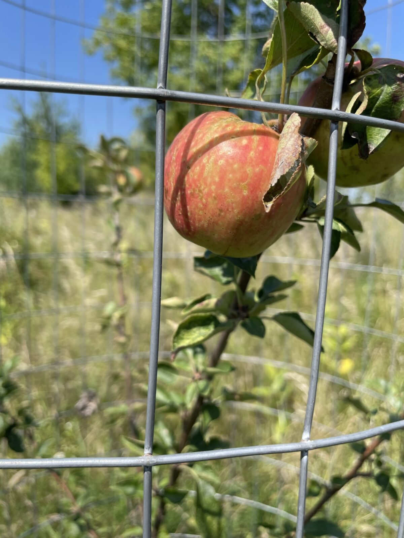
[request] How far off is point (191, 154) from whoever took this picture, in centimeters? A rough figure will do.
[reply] That's 29 centimeters.
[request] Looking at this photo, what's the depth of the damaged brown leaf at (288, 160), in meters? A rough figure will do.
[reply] Somewhere near 0.25 meters.
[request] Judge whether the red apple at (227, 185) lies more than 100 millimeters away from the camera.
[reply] yes
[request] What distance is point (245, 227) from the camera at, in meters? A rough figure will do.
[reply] The depth is 0.29 meters.
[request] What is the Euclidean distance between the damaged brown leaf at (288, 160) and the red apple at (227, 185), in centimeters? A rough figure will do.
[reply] That's roughly 4 centimeters.
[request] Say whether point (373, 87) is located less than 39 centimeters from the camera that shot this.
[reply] yes
